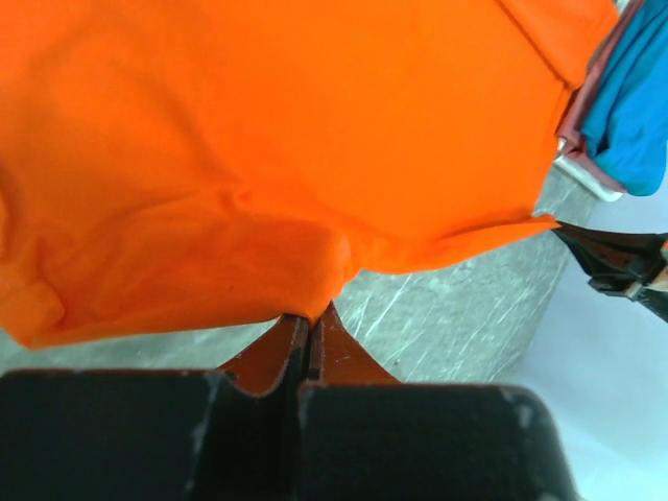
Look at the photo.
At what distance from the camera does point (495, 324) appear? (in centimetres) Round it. 62 cm
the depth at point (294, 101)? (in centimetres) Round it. 27 cm
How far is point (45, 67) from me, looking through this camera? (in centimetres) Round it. 18 cm
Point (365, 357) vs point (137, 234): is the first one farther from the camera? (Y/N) N
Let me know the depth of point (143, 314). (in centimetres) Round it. 21 cm
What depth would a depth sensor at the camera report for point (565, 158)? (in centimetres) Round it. 53 cm
